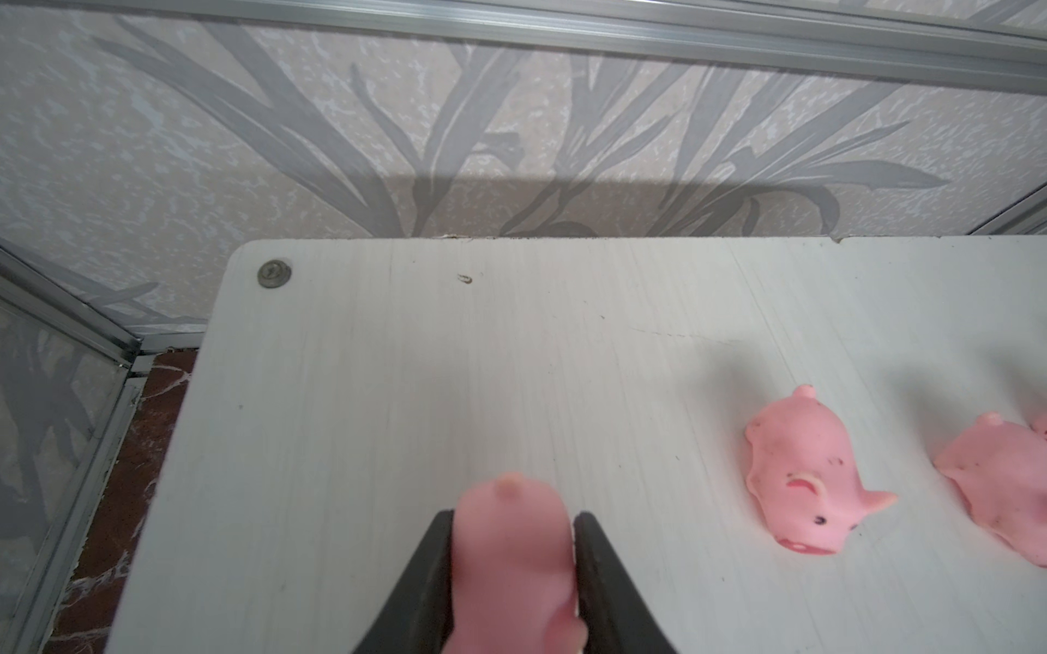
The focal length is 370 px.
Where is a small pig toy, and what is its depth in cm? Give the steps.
Pixel: (805, 484)
Opposite edges: (761, 509), (849, 443)
Size in the image = √((849 - 761)² + (509 - 443)²) = 110 px
Physical size ≈ 3.4 cm
Distance = focal length · physical size / size in the image = 370 · 3.4 / 110 = 11.4 cm
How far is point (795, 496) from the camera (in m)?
0.116
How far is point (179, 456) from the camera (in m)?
0.117
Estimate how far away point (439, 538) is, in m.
0.082
